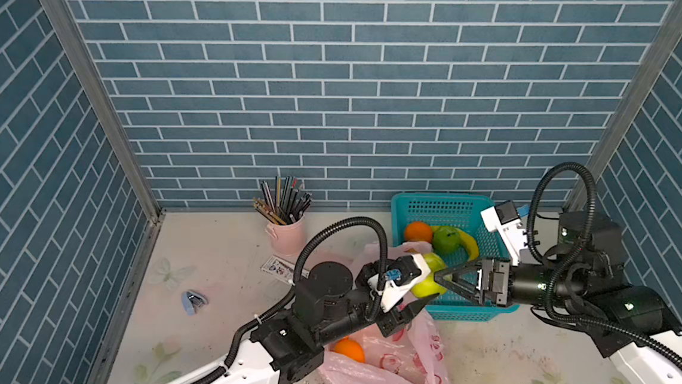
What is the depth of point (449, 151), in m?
1.12
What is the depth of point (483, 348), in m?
0.97
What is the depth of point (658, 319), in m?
0.49
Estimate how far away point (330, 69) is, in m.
0.95
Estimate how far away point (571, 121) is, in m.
1.06
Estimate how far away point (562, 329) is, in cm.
57.0
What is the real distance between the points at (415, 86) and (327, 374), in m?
0.65
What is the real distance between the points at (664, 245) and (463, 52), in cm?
58.0
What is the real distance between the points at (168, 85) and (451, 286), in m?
0.78
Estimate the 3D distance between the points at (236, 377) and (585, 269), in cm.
43.3
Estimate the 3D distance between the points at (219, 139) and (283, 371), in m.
0.73
